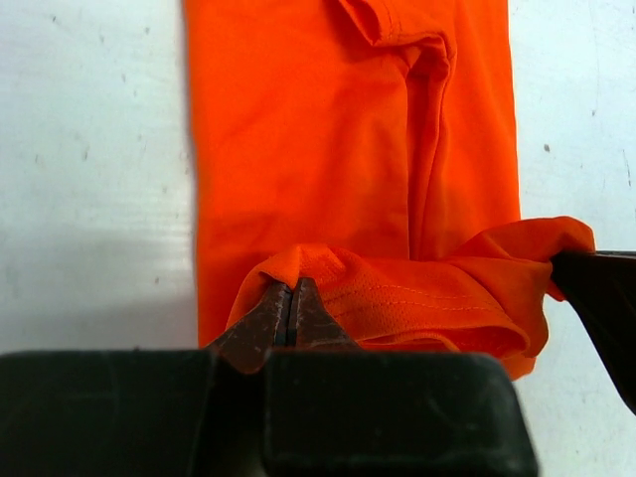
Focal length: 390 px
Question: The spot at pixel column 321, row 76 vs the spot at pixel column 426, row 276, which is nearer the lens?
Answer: the spot at pixel column 426, row 276

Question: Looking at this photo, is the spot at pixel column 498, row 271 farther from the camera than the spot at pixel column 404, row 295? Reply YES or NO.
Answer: YES

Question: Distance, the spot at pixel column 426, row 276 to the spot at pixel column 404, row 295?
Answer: 22 mm

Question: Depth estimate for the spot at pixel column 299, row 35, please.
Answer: 211 mm

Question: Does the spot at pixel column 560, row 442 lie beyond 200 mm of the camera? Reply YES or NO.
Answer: YES

